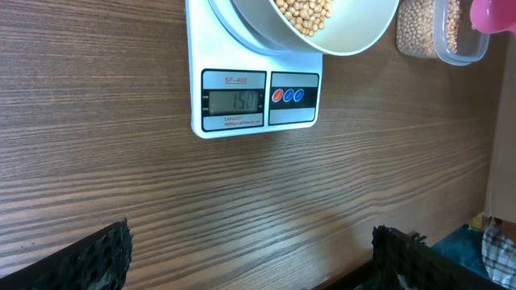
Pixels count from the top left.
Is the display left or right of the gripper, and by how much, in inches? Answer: 1.0 to the left
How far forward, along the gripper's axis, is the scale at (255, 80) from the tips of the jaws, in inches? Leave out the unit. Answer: 7.2
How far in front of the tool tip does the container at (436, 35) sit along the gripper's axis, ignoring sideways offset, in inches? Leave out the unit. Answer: 11.9
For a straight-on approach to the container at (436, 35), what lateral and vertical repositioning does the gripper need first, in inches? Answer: 9.3 to the right, then 2.1 up
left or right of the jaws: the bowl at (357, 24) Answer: right
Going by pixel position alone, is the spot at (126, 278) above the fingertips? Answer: no
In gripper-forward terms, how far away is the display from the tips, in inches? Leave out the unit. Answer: 6.5
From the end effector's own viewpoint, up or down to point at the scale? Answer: up
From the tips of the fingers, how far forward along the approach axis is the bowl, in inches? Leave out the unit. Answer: 7.4
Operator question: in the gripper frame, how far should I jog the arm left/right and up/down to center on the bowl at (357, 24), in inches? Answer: 3.5 to the right, then 2.7 up
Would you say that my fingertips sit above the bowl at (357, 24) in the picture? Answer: no
